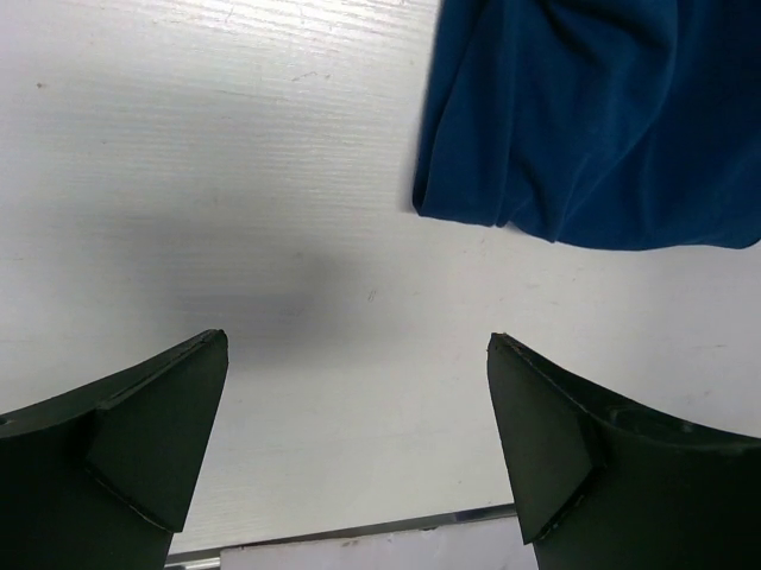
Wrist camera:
Do I correct left or right to get aligned with the blue t-shirt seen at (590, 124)?

For the blue t-shirt, it's right.

Can you tell how far the blue t-shirt is from the camera (cm)?

I'd estimate 20.2 centimetres.

